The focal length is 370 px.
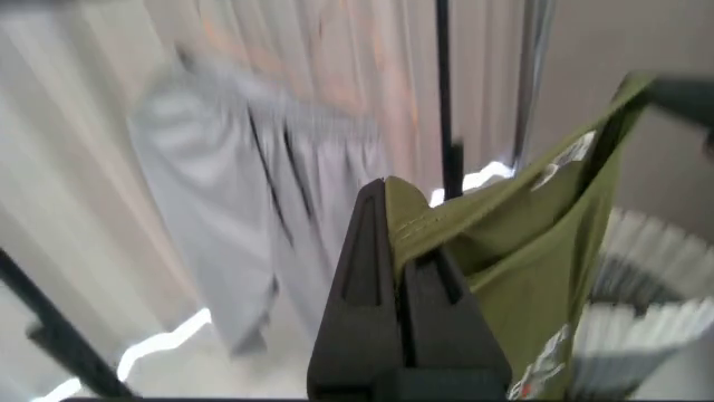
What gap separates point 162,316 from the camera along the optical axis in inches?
49.47

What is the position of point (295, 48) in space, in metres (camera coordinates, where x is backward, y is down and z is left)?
(-1.120, -0.477, 0.175)

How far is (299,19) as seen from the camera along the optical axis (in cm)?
109.4

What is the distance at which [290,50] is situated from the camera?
1.112m

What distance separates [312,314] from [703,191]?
4.149 ft

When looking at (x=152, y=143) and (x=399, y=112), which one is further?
(x=399, y=112)

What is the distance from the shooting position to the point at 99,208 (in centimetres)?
101.5

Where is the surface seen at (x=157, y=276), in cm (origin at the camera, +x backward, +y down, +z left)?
(-118.6, 23.9, 63.4)

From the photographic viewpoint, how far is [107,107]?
3.048 ft

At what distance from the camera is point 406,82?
1.372 m

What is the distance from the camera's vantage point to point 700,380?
3.045ft

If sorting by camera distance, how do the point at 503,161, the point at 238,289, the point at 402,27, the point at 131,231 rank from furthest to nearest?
1. the point at 503,161
2. the point at 402,27
3. the point at 131,231
4. the point at 238,289

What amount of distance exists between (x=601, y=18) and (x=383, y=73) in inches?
29.03

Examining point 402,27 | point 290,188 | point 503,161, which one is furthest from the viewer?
point 503,161

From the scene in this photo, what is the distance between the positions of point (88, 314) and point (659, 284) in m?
1.577

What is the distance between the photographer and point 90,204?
1001 millimetres

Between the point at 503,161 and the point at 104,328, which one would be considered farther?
the point at 503,161

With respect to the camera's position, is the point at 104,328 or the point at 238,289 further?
the point at 104,328

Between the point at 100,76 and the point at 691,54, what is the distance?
1.615m

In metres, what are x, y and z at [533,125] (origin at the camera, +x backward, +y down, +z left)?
(-1.518, -0.326, -0.765)

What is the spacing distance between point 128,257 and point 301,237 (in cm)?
82.8

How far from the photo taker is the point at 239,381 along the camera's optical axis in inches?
44.73

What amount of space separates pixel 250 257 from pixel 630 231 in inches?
34.30
